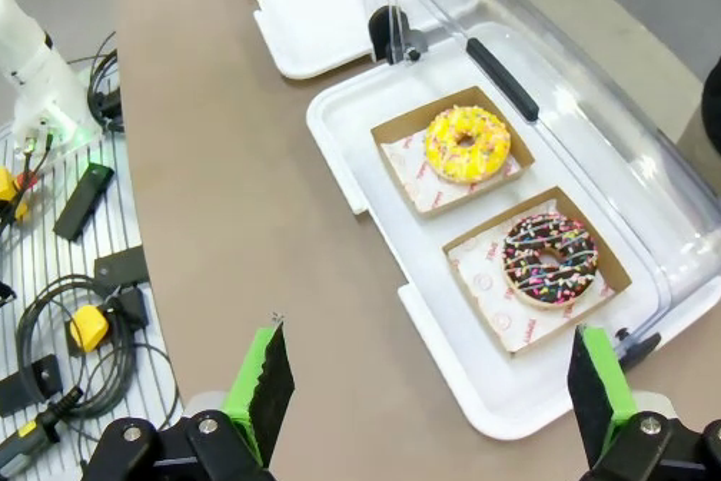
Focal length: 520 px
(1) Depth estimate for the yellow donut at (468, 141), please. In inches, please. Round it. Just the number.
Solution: 22
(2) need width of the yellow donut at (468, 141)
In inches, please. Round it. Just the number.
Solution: 4
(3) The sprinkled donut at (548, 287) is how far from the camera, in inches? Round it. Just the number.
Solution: 18
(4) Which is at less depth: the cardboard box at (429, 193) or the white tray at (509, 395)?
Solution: white tray
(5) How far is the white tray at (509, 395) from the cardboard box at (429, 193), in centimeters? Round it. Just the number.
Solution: 23
